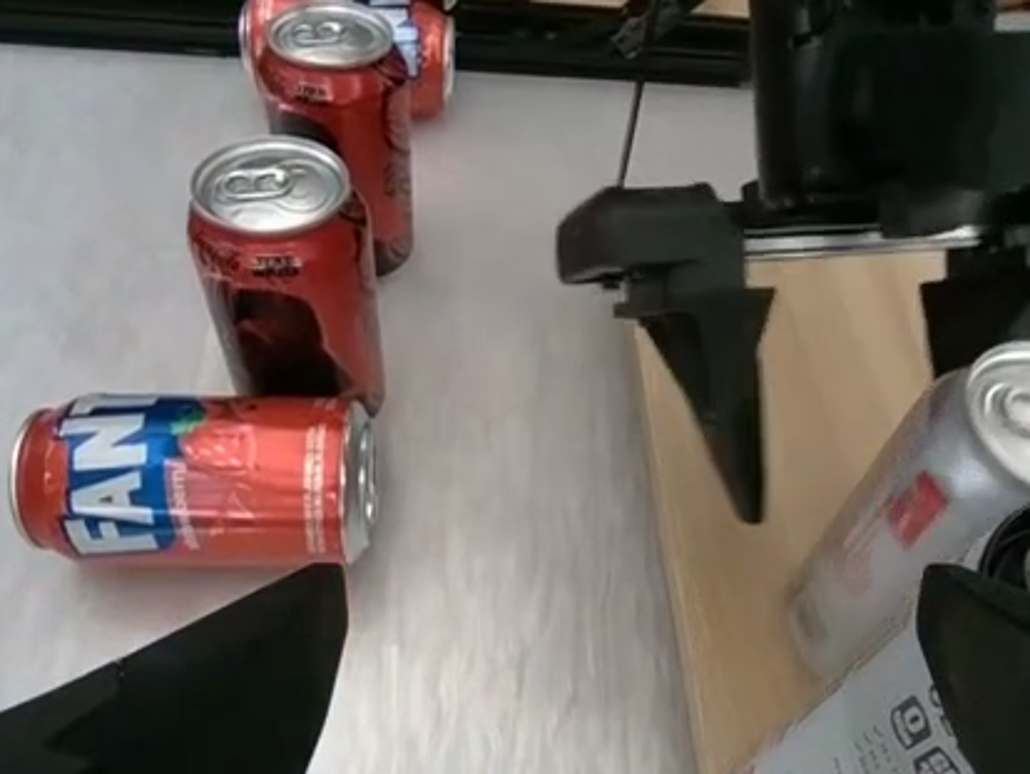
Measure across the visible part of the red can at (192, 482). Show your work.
Real span ≈ 6.0 cm
Opposite edges: (191, 562), (194, 398)
Span in pixels = √((194 - 191)² + (562 - 398)²) = 164 px
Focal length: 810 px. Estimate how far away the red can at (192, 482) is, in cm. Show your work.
Distance = focal length · real span / span in pixels = 810 · 6.0 / 164 = 29.6 cm
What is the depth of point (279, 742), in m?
0.087
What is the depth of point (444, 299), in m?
0.430
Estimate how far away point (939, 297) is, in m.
0.272
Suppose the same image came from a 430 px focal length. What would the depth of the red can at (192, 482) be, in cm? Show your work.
Distance = focal length · real span / span in pixels = 430 · 6.0 / 164 = 15.7 cm
